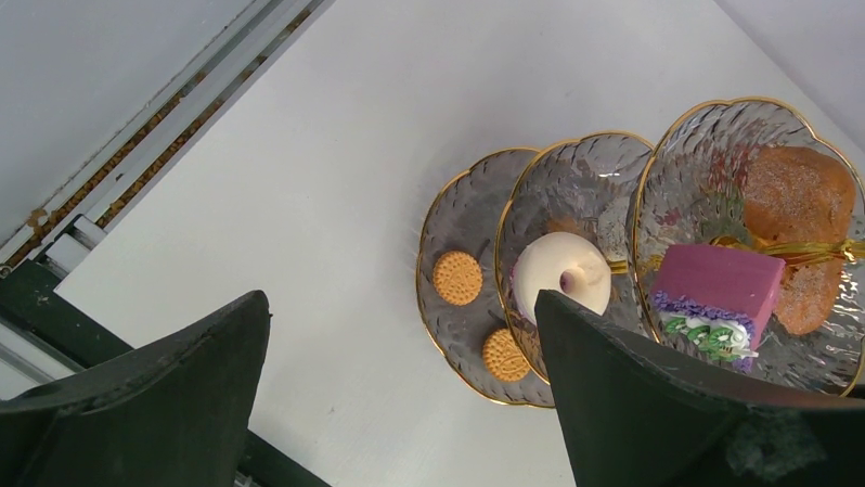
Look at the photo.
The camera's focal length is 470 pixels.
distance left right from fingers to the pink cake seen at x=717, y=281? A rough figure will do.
right 5 inches
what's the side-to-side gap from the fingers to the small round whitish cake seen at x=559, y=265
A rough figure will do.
right 4 inches
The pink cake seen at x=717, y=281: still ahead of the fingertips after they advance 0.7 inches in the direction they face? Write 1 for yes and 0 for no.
1
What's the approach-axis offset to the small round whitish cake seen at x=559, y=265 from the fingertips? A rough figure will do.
around 4 inches
